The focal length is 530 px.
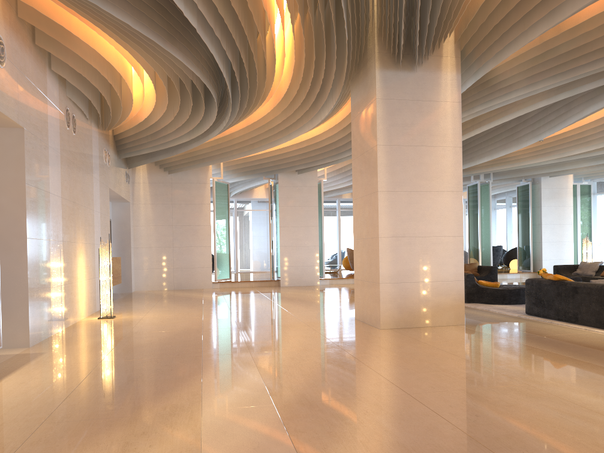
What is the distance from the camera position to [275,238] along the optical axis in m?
17.5

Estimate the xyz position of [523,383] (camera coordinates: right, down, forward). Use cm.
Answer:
(174, 124, 407)

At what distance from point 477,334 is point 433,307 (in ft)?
2.90

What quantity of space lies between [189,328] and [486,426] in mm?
5367

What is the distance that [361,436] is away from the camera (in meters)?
2.99

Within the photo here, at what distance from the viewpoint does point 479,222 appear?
18.2m

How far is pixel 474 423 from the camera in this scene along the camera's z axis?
3.15 meters

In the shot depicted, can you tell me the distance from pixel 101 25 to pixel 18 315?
12.2ft

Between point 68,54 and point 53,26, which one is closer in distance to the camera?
point 53,26

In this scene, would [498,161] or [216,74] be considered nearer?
[216,74]

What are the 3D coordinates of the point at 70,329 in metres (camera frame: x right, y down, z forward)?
(-3.38, 1.52, 7.81)

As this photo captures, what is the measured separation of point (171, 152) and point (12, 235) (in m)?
7.23

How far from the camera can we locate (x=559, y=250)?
60.3 ft

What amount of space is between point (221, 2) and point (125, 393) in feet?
13.7

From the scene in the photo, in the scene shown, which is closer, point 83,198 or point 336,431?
point 336,431

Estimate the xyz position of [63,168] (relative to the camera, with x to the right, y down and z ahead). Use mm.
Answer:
(-3593, -873, 8205)

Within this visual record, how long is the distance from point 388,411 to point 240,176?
1469 centimetres

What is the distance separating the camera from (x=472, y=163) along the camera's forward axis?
613 inches

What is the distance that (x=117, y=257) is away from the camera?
42.5ft

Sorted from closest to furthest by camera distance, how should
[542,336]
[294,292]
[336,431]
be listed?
[336,431] → [542,336] → [294,292]

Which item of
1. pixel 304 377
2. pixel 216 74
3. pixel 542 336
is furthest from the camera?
pixel 216 74

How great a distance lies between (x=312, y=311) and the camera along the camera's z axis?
9.42 metres

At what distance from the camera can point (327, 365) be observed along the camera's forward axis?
4.94 m
